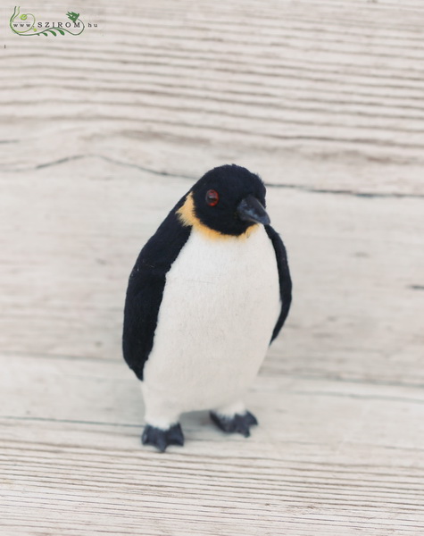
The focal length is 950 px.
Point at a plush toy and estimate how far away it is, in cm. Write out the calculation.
Location: (206, 306)
Edges: (174, 443), (236, 167)
Size in pixels = √((236 - 174)² + (443 - 167)²) = 283 px
Actual size ≈ 14.7 cm
Distance from the camera = focal length × actual size / size in pixels = 950 × 14.7 / 283 = 49.3 cm
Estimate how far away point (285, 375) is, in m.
0.623
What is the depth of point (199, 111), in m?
0.574
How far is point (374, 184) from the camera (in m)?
0.587
